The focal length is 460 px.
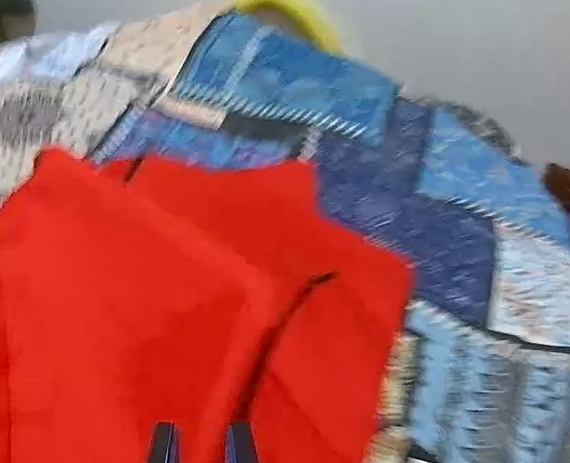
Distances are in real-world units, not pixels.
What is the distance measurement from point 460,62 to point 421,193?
0.963 meters

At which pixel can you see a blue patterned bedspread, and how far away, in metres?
(460, 229), 0.388 metres

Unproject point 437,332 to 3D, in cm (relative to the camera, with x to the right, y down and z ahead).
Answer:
(11.0, 6.7, 30.8)

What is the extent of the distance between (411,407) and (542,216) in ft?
0.968

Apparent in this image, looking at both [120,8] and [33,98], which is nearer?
[33,98]

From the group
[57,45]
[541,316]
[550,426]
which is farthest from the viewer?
[57,45]

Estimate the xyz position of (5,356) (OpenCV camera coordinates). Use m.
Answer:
(-0.138, 0.059, 0.191)

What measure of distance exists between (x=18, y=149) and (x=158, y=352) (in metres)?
0.380

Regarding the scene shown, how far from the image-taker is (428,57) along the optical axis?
1.215 meters

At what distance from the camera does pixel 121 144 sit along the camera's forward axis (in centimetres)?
47.3

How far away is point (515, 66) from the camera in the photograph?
114.5cm

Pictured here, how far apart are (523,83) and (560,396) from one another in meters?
1.172

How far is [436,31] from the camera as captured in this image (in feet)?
3.803

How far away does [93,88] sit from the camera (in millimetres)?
518

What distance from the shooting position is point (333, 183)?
1.432 ft

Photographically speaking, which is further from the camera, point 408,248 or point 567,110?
point 567,110

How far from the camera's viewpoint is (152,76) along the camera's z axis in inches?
21.12

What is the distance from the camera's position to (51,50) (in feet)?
1.923
